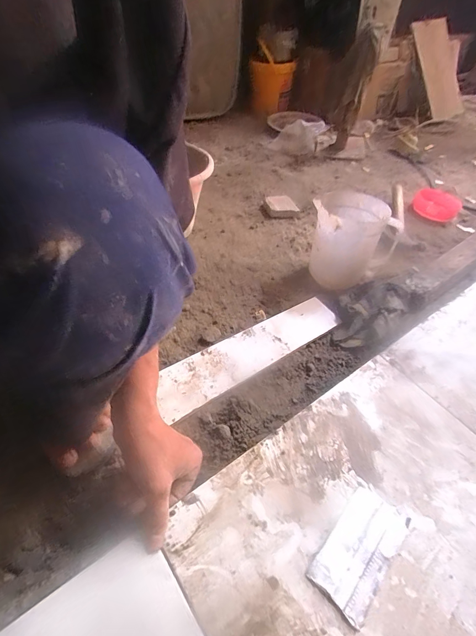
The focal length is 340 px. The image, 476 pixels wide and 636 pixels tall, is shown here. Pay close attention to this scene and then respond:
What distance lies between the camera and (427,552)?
1.148 ft

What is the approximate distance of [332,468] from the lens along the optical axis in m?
0.403

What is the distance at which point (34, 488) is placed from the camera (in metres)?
0.403

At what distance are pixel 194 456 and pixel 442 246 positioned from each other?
838 mm

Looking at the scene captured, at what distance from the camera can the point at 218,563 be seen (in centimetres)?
32.8

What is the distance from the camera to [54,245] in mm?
135

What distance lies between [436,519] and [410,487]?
0.037 meters

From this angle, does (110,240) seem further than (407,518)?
No

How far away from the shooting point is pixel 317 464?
405 millimetres

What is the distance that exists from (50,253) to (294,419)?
378 millimetres

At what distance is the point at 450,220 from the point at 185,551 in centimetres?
101.3

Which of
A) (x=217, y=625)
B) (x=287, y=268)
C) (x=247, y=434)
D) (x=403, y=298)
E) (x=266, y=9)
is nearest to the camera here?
(x=217, y=625)

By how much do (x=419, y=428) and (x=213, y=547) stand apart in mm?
306

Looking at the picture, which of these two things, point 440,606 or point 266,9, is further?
point 266,9

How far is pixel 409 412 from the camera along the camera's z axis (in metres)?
0.470

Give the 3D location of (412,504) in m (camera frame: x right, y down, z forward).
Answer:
(0.199, 0.212, 0.381)

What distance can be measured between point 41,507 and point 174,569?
0.181m

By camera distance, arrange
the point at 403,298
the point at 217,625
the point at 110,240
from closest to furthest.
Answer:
the point at 110,240
the point at 217,625
the point at 403,298

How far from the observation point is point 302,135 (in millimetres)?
1181

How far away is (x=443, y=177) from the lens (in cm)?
115.4

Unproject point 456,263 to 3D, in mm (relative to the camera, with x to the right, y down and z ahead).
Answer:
(481, -120, 738)

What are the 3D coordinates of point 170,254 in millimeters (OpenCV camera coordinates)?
(-36, -33, 177)

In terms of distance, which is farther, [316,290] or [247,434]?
[316,290]
